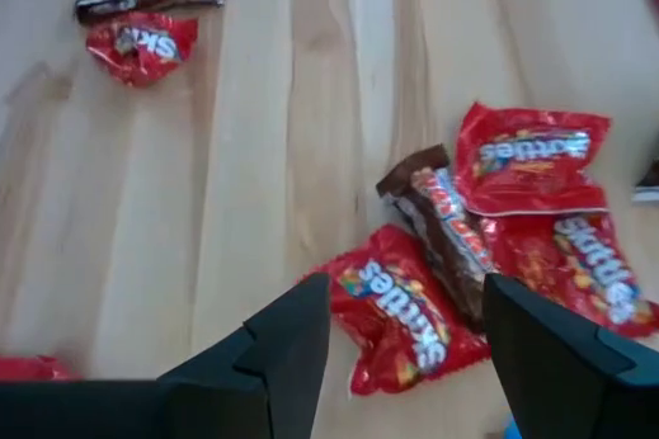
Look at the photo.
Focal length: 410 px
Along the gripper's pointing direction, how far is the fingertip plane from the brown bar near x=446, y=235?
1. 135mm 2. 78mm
2. 78mm
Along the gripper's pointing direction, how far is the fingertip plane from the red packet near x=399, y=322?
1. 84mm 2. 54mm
2. 54mm
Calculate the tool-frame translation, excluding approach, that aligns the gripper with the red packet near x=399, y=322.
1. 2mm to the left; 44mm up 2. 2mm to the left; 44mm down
2. 2mm to the left; 44mm down
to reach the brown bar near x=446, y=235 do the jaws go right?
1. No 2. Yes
2. Yes
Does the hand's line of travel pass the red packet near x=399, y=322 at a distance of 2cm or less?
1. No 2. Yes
1. No
